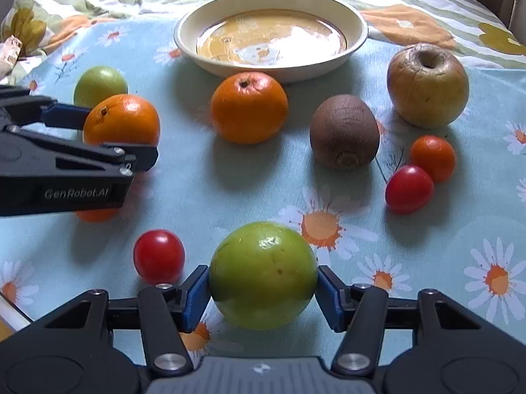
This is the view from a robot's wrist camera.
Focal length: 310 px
- If you slide a card upward over the picture from the bottom, which of the orange near (248, 104) or the green round fruit near (262, 279) disappears later?
- the orange
- Would a camera move just long enough to touch the green round fruit near (262, 279) be too short to touch the orange near (248, 104)?
- yes
- Using a heat-style depth colormap where near is light and far is dark, would the orange near (248, 104) or the green round fruit near (262, 279) be the darker patch? Answer the green round fruit near (262, 279) or the orange near (248, 104).
- the orange
